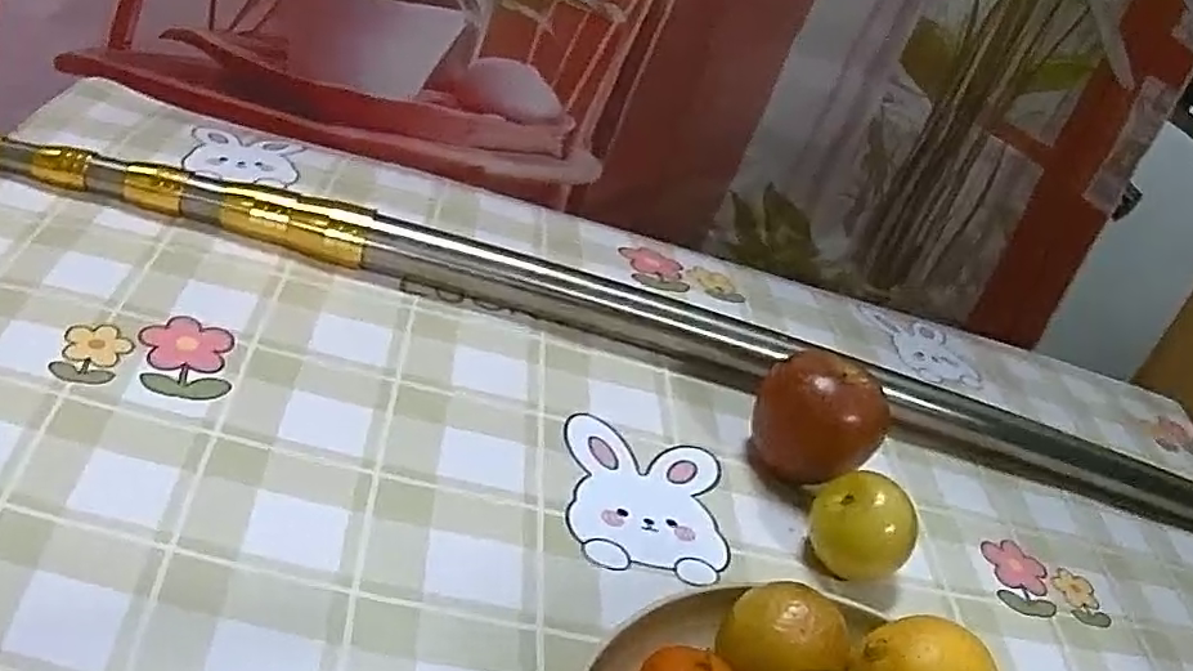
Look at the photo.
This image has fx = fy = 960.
- true width of the small fruit located at (860, 523): 5.0 cm
- Distance (the small fruit located at (860, 523), the apple located at (820, 415)): 5.8 cm
- the long metal pole located at (559, 285) range from camera: 47.7 cm
- the apple located at (820, 415) depth: 43.2 cm
- the small fruit located at (860, 523) distance from lens: 40.0 cm
